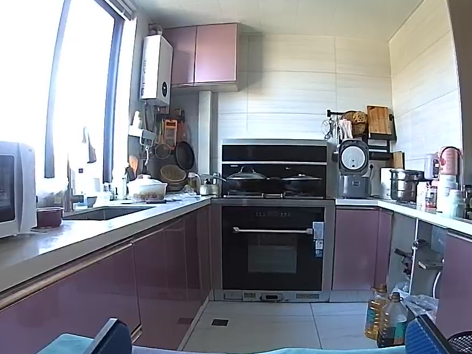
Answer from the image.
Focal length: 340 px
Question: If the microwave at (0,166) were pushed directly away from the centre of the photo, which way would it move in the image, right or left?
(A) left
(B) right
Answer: A

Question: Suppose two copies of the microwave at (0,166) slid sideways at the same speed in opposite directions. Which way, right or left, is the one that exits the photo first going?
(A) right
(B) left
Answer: B

